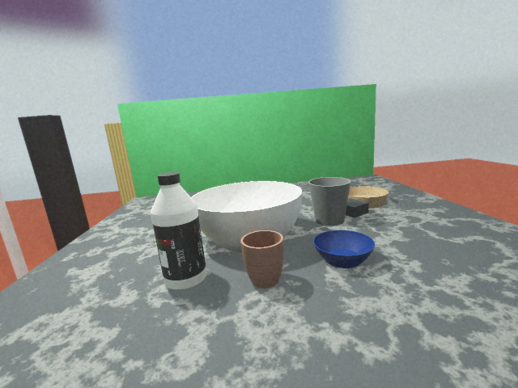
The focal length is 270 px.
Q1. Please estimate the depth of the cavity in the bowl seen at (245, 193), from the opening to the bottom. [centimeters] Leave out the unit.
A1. 9.1

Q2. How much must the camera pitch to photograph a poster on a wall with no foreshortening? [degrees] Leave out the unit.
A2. 15

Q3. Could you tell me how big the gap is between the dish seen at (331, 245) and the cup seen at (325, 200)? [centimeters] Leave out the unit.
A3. 9.0

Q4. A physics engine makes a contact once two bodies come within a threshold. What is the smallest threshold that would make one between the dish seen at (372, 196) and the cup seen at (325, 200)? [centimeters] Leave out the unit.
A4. 7.2

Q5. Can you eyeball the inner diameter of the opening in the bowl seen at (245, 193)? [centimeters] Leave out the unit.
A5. 21.3

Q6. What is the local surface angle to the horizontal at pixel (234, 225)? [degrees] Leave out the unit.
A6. 79

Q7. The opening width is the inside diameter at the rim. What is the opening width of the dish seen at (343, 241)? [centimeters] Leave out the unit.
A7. 9.2

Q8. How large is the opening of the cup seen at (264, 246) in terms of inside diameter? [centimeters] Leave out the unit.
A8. 5.5

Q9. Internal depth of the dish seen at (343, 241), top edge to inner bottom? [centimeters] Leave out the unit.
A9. 2.8

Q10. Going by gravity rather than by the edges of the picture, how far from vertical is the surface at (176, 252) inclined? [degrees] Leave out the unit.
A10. 0

